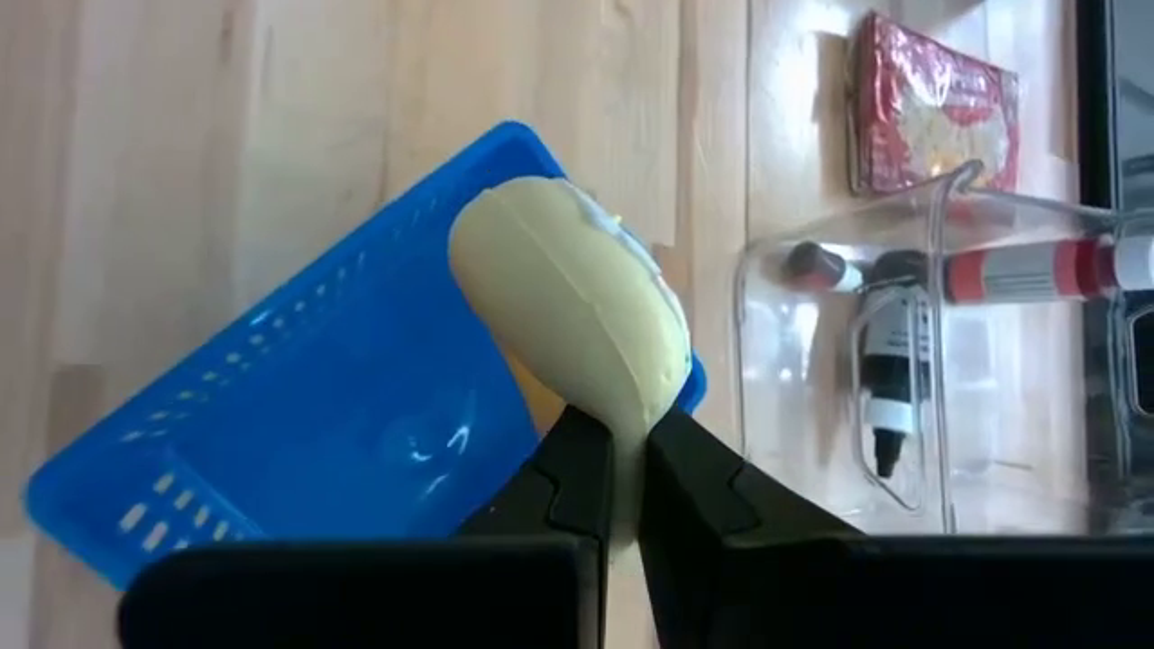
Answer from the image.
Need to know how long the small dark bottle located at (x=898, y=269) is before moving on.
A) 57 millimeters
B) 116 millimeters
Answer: B) 116 millimeters
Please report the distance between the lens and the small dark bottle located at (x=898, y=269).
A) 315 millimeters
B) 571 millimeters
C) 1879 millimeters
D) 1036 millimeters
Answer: A) 315 millimeters
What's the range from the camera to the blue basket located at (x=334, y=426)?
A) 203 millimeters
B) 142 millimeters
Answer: A) 203 millimeters
